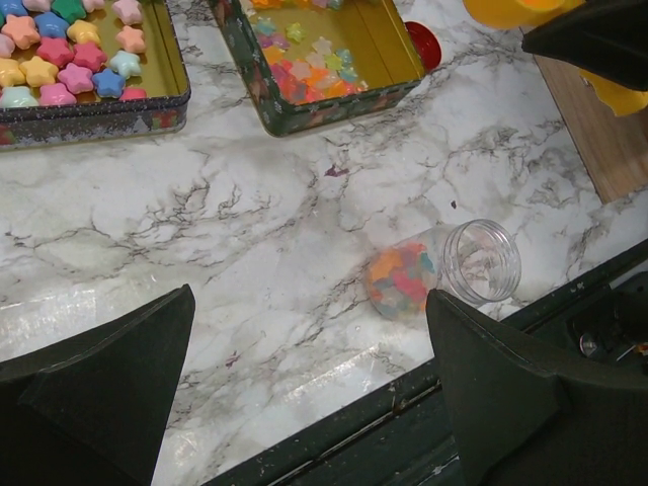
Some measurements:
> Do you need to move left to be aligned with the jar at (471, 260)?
No
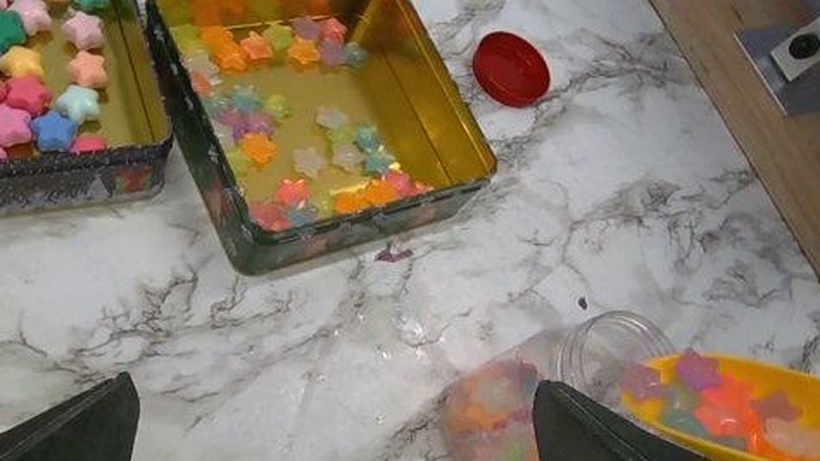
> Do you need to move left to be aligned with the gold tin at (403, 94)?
No
